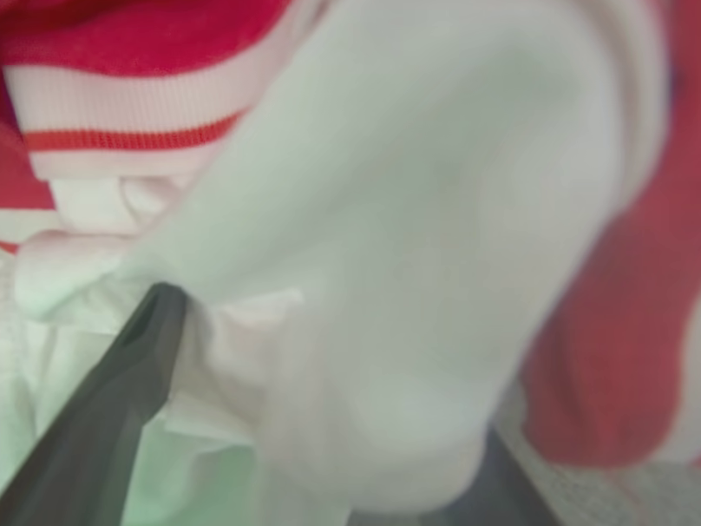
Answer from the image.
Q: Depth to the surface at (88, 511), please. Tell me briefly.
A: The camera is 2.1 inches from the surface at (88, 511).
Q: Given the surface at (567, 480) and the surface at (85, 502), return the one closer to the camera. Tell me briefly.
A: The closer one is the surface at (85, 502).
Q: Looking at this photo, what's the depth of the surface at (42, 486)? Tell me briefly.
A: Its depth is about 2.0 inches.
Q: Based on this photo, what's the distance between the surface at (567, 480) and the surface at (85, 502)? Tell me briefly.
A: They're about 4.4 inches apart.
